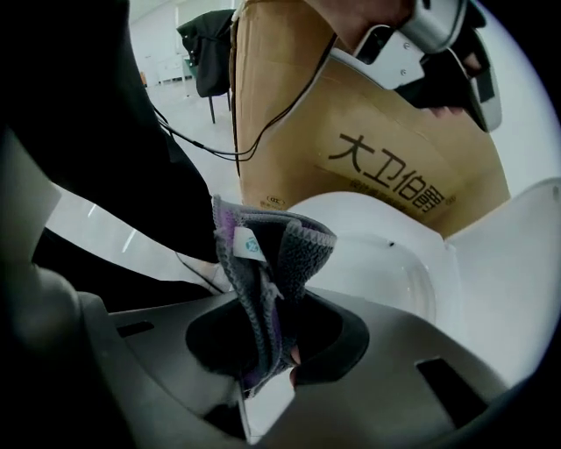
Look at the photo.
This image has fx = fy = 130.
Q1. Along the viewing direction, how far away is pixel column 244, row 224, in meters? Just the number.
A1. 0.086

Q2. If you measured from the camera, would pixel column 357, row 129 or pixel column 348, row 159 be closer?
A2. pixel column 357, row 129

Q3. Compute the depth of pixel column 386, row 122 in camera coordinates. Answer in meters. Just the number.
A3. 0.166

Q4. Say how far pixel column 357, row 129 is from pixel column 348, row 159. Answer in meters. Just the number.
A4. 0.067

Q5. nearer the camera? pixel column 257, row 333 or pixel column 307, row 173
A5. pixel column 257, row 333

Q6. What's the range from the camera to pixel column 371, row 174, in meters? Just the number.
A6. 0.259

